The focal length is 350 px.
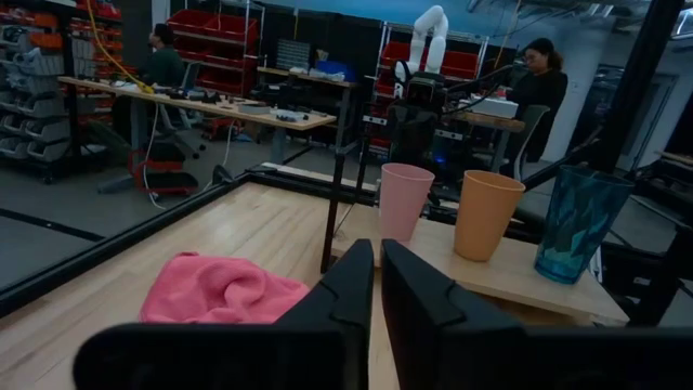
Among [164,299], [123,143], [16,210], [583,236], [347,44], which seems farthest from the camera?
[347,44]

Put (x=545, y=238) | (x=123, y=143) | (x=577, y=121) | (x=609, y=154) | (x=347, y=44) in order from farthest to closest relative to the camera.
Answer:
(x=577, y=121)
(x=347, y=44)
(x=123, y=143)
(x=609, y=154)
(x=545, y=238)

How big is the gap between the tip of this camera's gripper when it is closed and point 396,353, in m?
0.03

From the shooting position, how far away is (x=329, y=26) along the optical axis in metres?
4.08

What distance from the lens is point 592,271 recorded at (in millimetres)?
626

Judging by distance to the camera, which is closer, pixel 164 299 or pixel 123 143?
pixel 164 299

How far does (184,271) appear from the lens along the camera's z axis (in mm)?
425

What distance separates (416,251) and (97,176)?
3.00 meters

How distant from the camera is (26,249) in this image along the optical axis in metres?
1.71

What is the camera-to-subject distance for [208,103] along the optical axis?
2193mm

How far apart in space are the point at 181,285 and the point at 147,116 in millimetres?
2663

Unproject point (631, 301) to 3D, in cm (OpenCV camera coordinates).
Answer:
(55.0, 20.0, 67.4)

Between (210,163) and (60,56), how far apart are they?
1.25 metres

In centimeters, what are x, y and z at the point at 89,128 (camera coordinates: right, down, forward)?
(-200.2, -54.3, 267.3)

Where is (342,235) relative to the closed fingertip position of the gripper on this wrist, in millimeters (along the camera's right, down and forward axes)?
(-20, 37, 427)

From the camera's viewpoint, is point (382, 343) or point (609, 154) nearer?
point (382, 343)

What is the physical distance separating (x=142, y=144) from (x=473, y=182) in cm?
275.6

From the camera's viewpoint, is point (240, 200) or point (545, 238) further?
point (240, 200)

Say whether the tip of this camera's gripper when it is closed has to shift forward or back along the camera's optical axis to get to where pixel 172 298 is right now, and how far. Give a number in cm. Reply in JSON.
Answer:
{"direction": "forward", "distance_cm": 26.9}

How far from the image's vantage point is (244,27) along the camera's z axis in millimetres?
4014

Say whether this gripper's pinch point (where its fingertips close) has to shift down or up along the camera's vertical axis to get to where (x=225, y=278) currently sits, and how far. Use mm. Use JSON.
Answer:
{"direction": "down", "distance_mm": 74}

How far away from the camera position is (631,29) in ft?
13.70

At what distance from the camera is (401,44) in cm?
371.4

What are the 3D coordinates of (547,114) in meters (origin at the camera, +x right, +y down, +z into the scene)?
(1.337, -0.570, 2.348)

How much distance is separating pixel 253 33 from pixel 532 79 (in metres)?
3.04

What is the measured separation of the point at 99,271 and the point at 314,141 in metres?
3.91

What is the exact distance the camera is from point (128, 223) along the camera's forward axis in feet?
6.90
